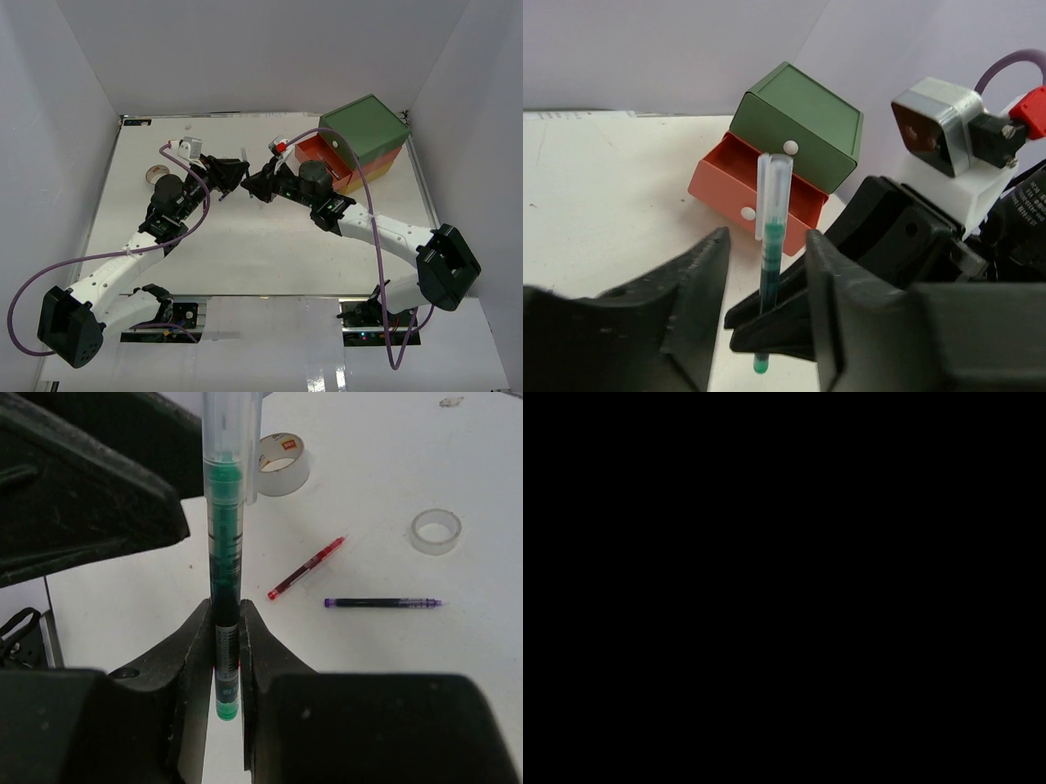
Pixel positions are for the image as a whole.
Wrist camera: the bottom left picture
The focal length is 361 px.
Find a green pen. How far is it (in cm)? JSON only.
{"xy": [224, 526], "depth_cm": 9.7}
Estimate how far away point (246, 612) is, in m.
0.126
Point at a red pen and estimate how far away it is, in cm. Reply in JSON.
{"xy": [308, 566], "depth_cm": 42.8}
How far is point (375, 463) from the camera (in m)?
0.491
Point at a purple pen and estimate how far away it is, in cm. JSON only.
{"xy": [382, 603], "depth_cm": 37.6}
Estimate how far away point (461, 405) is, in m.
0.500
